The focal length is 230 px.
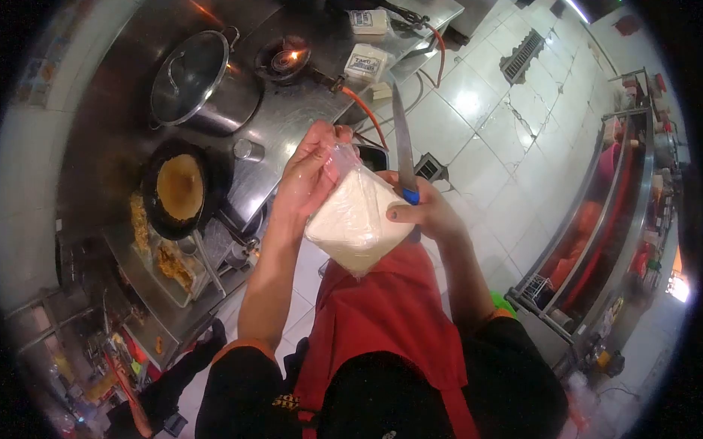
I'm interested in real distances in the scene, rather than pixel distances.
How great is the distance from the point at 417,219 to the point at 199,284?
2.876 feet

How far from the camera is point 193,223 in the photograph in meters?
0.60

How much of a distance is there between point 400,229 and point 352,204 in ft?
0.24

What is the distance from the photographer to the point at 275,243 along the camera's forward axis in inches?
12.57

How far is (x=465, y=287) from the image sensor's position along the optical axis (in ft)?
1.11

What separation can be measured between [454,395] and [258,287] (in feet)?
0.98

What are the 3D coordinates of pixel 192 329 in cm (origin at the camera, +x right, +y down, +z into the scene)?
(-69.7, 48.5, 75.4)

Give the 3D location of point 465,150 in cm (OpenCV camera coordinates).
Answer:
(74.4, -44.6, 132.7)

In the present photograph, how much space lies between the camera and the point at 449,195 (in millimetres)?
1391

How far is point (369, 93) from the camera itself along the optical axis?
1.03m

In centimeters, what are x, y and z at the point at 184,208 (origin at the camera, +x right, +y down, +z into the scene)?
(-53.5, -3.8, 60.4)

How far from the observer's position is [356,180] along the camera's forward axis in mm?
267

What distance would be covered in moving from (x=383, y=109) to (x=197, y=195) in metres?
1.13

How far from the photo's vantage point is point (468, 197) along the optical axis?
1381 mm

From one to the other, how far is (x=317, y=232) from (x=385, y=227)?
92 mm

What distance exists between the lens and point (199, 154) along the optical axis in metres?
0.59

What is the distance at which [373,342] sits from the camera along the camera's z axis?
0.23 metres

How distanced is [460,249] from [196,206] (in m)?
0.71
